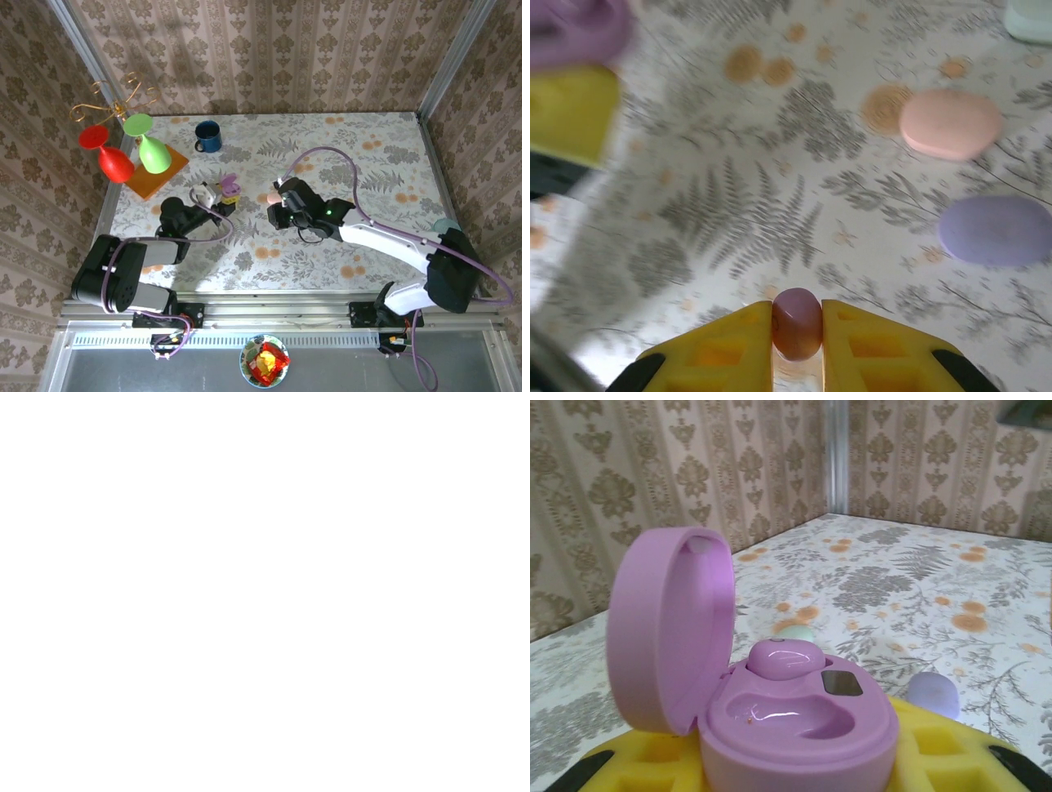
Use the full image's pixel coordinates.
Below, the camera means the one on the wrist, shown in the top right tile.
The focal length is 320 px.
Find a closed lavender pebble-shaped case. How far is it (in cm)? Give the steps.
Location: (997, 230)
Opposite edges: (995, 196), (995, 265)
Apparent size = 265 - 196 = 69 px
True size ≈ 3.9 cm
Distance from the camera = focal length * true size / apparent size = 320 * 3.9 / 69 = 18.1 cm
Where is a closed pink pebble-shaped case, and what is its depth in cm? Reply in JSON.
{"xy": [950, 122], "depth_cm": 19.9}
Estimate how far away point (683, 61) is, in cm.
33.1
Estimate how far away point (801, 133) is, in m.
0.265
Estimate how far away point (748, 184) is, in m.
0.273
